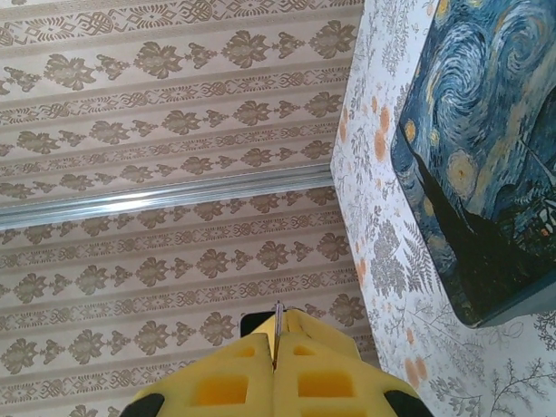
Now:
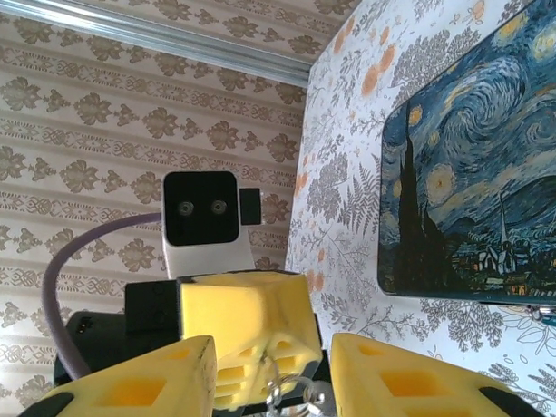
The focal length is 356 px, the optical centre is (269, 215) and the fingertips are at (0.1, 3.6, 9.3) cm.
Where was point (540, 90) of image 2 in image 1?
[496, 26]
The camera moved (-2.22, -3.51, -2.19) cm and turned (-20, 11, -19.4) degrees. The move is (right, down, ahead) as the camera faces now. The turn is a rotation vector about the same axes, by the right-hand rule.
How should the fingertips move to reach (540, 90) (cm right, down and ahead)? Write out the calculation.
Match in image 1: (496, 26)
Lens distortion: small
With the camera's turn undone = (496, 26) rotated by (20, -11, 19.4) degrees = (523, -37)
Parallax in y = -37 - 90 = -127 px
Pixels from centre = -37 - 215 = -252 px
Depth = (focal length · move down - pixels from centre · move ahead) / parallax = (356 · (-3.51) - (-252) · (-2.19)) / (-127) = (-1249.56 - 551.88) / (-127) = -1801.44 / (-127) = 14.2 cm
Right of the camera ≈ 11.0 cm
Down from the camera ≈ -5.1 cm
Offset = (right, down, depth) - fingertips = (11.0, -5.1, 14.2) - (0.1, 3.6, 9.3) = (10.9, -8.7, 4.9) cm
Between the fingers? no
